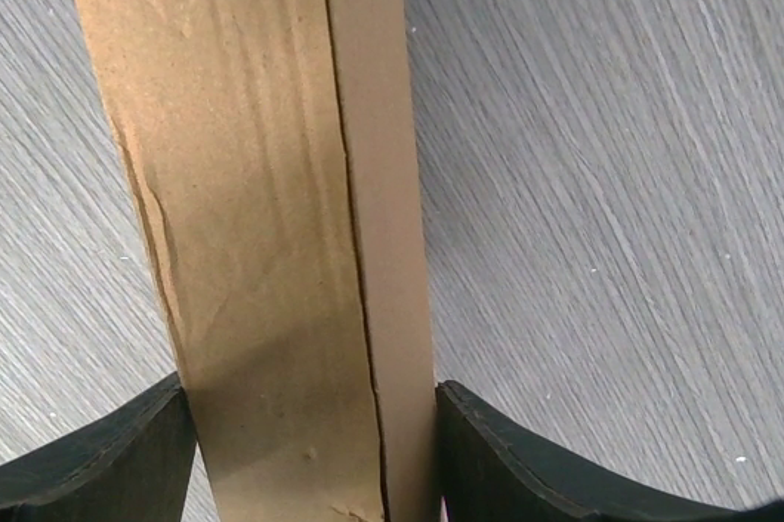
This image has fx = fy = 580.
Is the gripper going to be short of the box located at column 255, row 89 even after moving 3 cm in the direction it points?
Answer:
nope
